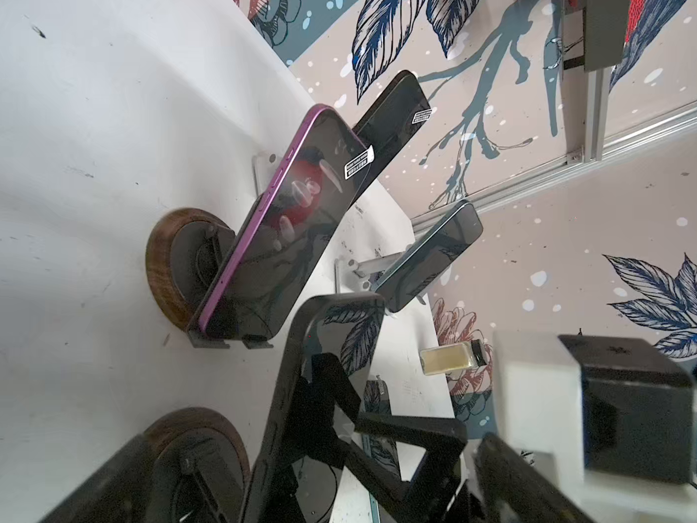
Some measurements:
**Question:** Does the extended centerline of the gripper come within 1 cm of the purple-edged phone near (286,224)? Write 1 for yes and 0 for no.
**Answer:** 0

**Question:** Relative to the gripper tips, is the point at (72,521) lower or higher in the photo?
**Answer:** lower

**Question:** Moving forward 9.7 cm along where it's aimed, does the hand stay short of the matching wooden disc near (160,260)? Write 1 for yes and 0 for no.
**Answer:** 1

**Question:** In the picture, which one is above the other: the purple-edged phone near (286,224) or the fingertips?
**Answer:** the purple-edged phone near (286,224)

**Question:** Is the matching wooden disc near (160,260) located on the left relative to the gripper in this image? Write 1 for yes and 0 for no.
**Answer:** 1

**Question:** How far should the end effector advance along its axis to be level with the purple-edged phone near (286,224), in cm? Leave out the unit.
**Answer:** 12.6

